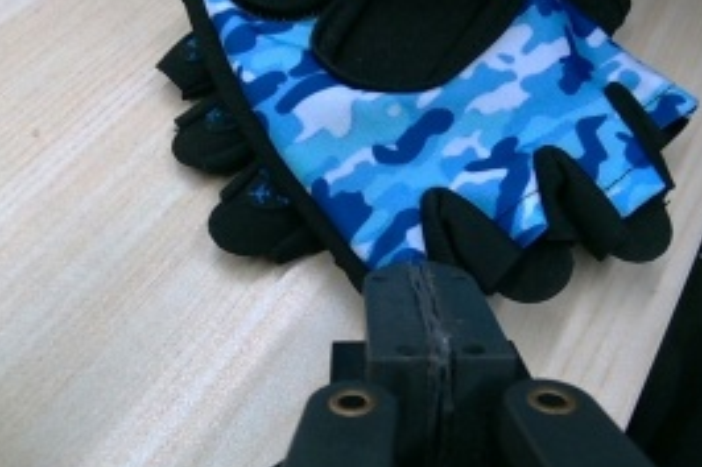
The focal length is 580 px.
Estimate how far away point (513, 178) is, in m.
0.119
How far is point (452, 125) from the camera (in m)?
0.126
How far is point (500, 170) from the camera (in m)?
0.121
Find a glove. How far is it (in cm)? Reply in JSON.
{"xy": [484, 162], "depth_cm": 12.2}
